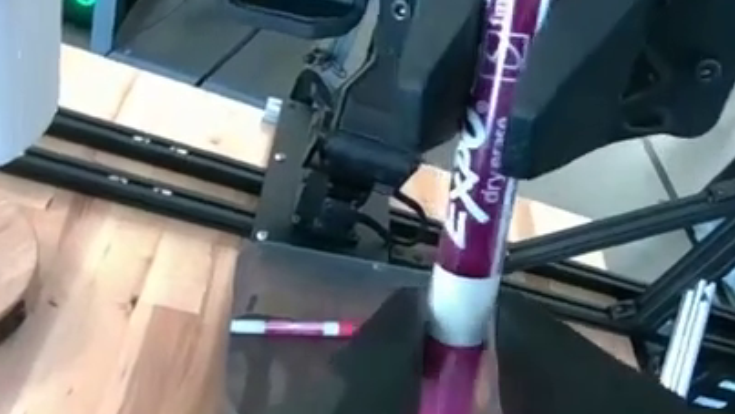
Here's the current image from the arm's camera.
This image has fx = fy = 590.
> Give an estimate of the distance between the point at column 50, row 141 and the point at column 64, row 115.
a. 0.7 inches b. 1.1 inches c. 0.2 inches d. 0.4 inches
b. 1.1 inches
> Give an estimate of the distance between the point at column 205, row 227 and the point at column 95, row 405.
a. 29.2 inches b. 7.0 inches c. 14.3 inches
b. 7.0 inches
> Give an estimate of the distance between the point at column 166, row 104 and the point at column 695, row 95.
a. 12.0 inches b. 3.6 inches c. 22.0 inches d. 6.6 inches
c. 22.0 inches
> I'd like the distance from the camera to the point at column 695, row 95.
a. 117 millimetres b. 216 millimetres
a. 117 millimetres
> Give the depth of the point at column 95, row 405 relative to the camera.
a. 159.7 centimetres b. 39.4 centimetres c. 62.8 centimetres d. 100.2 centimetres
b. 39.4 centimetres
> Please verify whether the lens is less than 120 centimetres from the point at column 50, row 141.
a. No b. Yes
b. Yes
